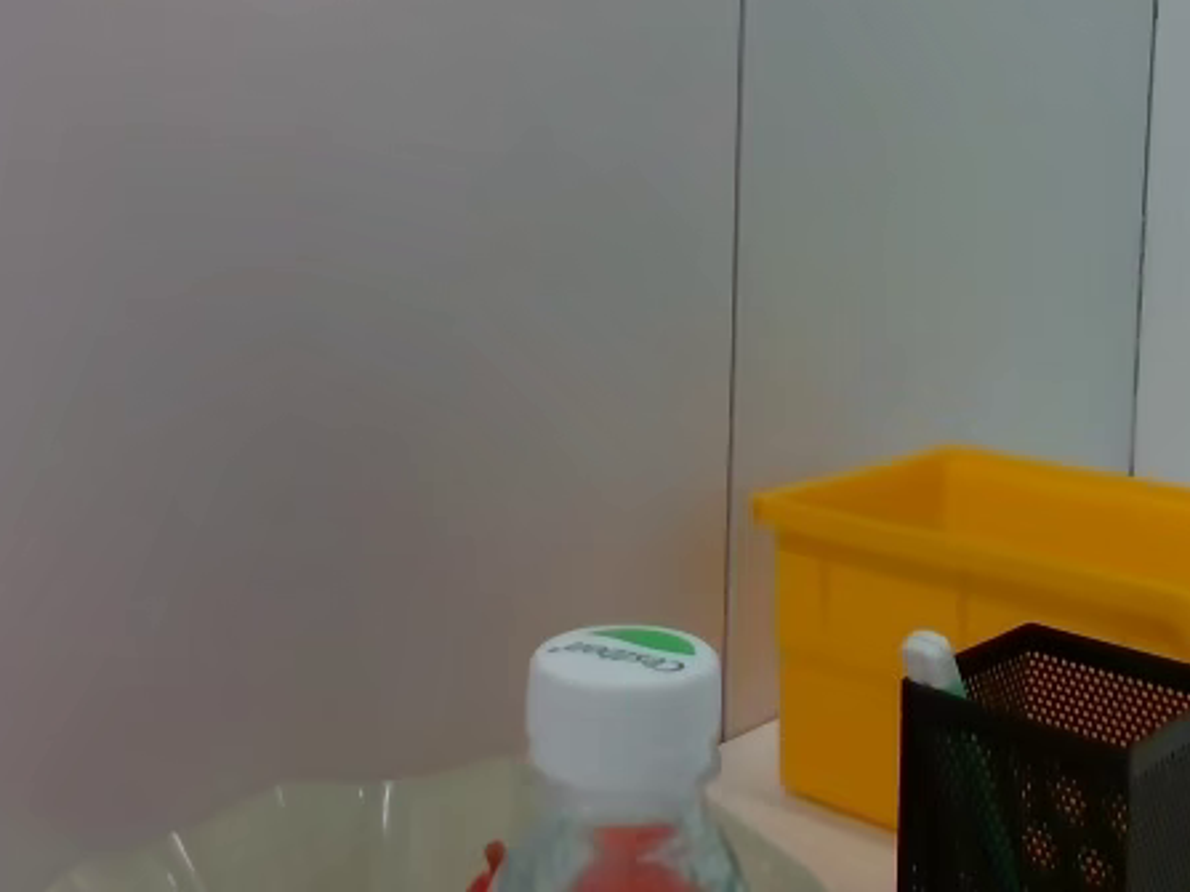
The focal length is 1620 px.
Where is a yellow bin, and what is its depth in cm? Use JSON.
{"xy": [1068, 571], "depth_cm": 53.5}
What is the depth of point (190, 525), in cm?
47.0
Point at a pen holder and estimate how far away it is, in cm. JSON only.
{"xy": [1082, 770], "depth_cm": 42.2}
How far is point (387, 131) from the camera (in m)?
0.513
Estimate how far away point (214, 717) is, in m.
0.484
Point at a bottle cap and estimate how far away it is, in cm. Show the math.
Location: (626, 698)
Opposite edges: (528, 709), (720, 709)
Size in the image = 720 - 528 = 192 px
Real size ≈ 3.0 cm
Distance from the camera = focal length · real size / size in the image = 1620 · 3.0 / 192 = 25.3 cm
